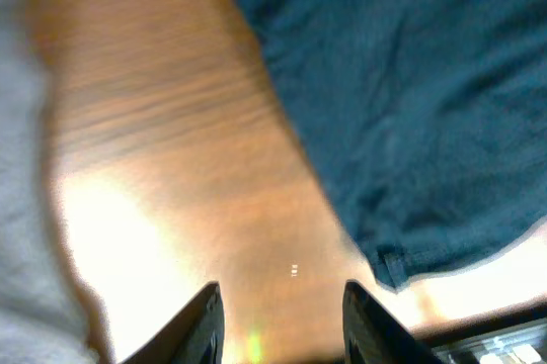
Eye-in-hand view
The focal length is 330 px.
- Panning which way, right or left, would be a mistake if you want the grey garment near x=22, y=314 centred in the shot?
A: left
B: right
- B
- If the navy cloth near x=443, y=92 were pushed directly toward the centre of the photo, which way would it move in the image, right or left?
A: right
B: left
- B
